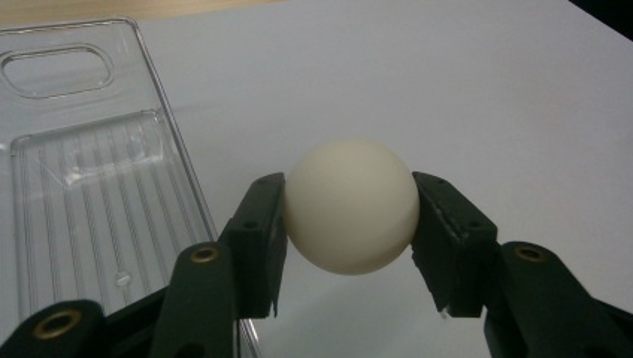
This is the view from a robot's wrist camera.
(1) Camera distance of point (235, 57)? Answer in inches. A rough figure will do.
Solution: 11
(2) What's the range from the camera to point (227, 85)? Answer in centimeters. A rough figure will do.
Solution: 27
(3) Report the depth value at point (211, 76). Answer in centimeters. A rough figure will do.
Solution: 27
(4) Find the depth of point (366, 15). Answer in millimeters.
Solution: 364
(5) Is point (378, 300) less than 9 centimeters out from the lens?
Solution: no
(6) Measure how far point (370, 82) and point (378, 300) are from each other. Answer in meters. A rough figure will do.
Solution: 0.20
